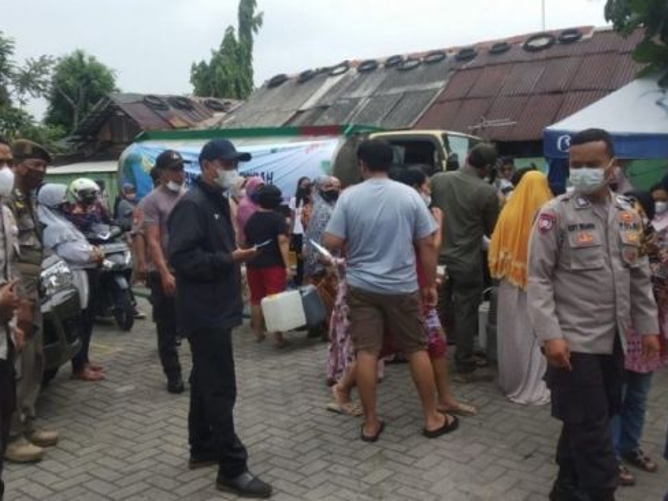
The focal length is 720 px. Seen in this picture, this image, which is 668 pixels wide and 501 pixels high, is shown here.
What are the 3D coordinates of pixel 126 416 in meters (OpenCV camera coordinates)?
(-1.50, 1.21, 5.16)

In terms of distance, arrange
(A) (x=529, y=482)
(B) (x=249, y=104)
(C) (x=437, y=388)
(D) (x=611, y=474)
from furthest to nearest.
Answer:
(B) (x=249, y=104)
(C) (x=437, y=388)
(A) (x=529, y=482)
(D) (x=611, y=474)

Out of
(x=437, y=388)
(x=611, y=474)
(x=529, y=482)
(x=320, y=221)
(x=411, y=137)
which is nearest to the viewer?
(x=611, y=474)

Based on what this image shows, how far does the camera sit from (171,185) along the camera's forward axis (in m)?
5.67

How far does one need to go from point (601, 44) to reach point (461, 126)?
355cm

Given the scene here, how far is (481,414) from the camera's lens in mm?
5097

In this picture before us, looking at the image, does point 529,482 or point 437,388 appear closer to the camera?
point 529,482

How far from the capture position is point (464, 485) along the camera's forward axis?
397 centimetres

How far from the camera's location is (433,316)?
509 cm

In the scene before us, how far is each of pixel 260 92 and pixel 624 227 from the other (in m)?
19.7

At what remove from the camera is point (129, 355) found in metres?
7.00

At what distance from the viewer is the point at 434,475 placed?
13.4 feet

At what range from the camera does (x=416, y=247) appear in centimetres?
463

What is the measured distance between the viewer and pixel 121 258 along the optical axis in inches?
324

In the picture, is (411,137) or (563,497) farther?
(411,137)

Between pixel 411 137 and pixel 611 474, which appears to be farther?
pixel 411 137

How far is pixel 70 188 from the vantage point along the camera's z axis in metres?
7.21

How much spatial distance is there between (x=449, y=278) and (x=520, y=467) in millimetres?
2042

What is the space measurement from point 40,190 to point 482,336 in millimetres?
3901

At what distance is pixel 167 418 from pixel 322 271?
2.32 m

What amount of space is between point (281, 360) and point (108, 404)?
1737 millimetres

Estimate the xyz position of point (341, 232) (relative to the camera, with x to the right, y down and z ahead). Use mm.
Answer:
(47, -117, 4526)

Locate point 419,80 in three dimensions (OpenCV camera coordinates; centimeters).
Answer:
(217, -434, 1828)
